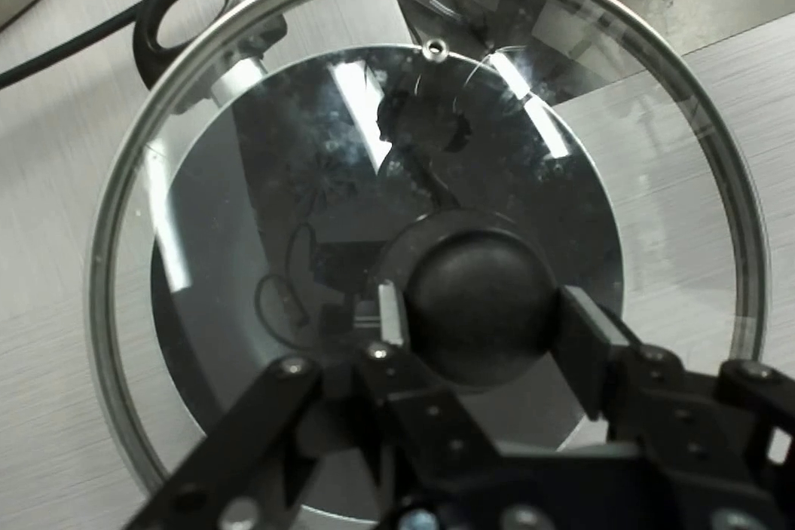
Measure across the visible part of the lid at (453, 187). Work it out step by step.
Physical size ~ 25.1 cm
Opposite edges: (90, 265), (726, 129)
Size in the image = sqrt((726 - 90)**2 + (265 - 129)**2) = 650 px
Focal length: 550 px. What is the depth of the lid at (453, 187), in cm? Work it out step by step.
Depth = focal length * physical size / size in the image = 550 * 25.1 / 650 = 21.2 cm
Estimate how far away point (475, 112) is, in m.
0.218
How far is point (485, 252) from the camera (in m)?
0.163
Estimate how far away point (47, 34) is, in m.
0.419
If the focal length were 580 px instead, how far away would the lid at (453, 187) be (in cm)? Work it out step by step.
Depth = focal length * physical size / size in the image = 580 * 25.1 / 650 = 22.4 cm
